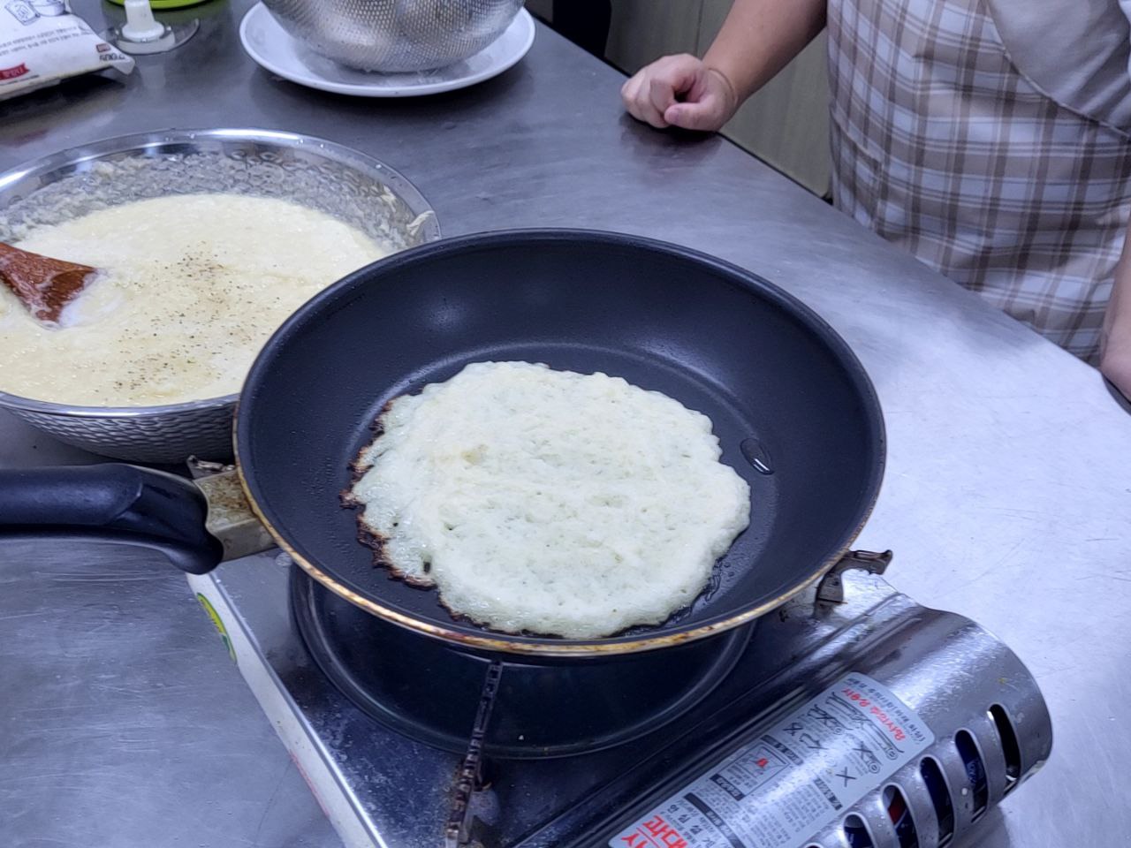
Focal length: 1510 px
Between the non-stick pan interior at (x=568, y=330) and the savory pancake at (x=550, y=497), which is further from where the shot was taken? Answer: The non-stick pan interior sits farther back.
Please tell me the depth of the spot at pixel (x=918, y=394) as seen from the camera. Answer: Close to 76.2 cm.
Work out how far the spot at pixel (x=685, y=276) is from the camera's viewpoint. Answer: It's roughly 70.0 cm from the lens.
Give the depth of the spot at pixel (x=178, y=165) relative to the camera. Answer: Depth: 81.2 cm.
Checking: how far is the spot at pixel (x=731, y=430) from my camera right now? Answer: It's roughly 68.4 cm from the lens.
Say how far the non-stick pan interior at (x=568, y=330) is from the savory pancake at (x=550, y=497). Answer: About 12.5 cm apart.
